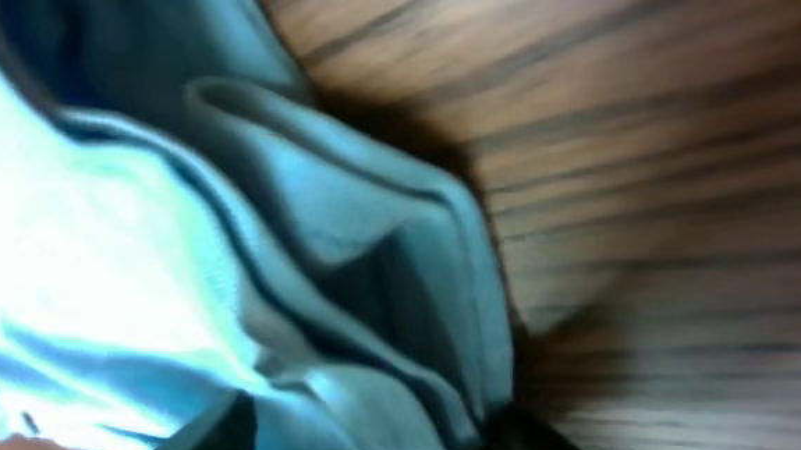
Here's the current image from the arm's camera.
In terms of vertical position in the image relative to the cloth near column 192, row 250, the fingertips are further down.
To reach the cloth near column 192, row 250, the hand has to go left.
